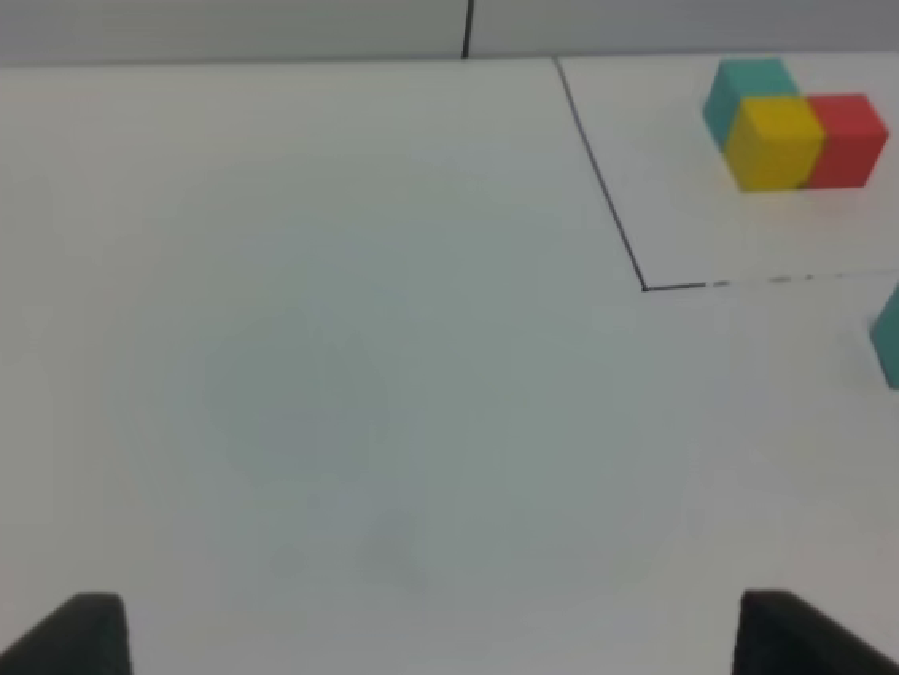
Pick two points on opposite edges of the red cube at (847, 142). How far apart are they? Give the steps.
Real span: about 5.2 cm
Edges: (847, 187), (849, 95)
Span in pixels = sqrt((849 - 847)^2 + (187 - 95)^2) = 92 px
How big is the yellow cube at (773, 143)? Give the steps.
Real span: about 5.3 cm
Edges: (726, 143), (821, 143)
Span in pixels = 821 - 726 = 95 px
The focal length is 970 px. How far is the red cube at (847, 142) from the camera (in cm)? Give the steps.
Depth = focal length * real span / span in pixels = 970 * 5.2 / 92 = 54.8 cm
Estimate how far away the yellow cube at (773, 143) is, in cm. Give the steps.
Depth = focal length * real span / span in pixels = 970 * 5.3 / 95 = 54.1 cm
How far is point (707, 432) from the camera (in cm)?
45.5
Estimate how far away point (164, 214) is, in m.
0.55
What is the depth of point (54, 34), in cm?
61.7
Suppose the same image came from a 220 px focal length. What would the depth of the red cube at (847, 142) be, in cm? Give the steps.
Depth = focal length * real span / span in pixels = 220 * 5.2 / 92 = 12.4 cm
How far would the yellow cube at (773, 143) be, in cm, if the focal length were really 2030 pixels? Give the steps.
Depth = focal length * real span / span in pixels = 2030 * 5.3 / 95 = 113.3 cm
